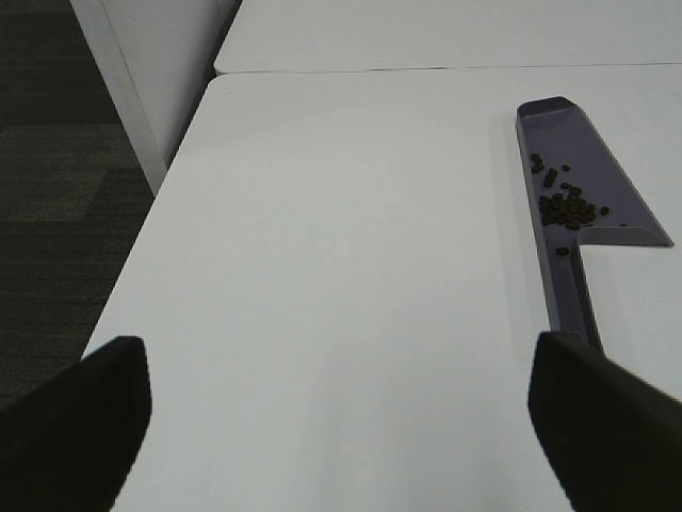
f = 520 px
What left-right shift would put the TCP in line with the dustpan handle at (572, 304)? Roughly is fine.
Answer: Right: 19 cm.
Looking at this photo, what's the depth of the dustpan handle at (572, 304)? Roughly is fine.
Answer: 43 cm.
